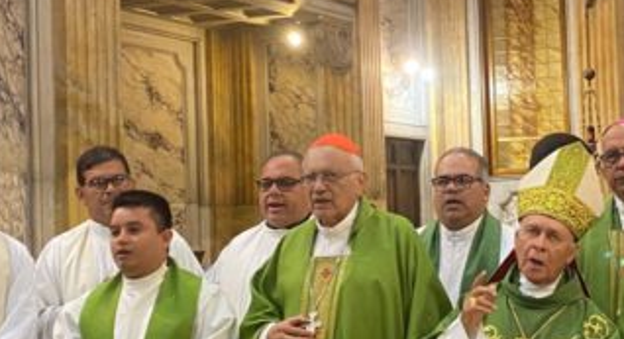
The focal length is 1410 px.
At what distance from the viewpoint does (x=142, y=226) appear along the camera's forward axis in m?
5.13

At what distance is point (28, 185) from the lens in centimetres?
648

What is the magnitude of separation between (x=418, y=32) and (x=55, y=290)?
901cm

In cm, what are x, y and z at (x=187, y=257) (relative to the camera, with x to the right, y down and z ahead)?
(-52, 37, 593)

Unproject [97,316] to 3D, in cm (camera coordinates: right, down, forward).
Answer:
(-78, 54, 521)

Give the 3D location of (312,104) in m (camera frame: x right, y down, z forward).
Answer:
(0.01, -0.57, 12.41)

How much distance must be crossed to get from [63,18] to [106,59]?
335mm

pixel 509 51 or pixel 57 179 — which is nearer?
pixel 57 179

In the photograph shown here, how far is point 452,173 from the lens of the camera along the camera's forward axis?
5.49m

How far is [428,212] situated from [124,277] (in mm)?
8979

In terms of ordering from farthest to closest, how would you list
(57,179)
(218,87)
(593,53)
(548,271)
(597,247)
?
1. (593,53)
2. (218,87)
3. (57,179)
4. (597,247)
5. (548,271)

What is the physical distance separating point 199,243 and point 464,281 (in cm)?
621

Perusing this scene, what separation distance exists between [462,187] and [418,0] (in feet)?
30.2

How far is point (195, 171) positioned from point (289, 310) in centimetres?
653

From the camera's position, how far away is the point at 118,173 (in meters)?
5.91

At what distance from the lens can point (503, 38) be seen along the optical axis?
1492cm

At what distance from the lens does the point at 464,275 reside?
558 cm

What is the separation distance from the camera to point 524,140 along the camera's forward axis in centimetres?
1469

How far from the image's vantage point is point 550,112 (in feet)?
48.2

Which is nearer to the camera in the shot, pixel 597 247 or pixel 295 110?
pixel 597 247

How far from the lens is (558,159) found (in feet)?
15.2

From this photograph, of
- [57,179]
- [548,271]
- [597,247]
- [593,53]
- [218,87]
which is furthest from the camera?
[593,53]

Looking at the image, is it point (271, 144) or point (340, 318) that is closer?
point (340, 318)
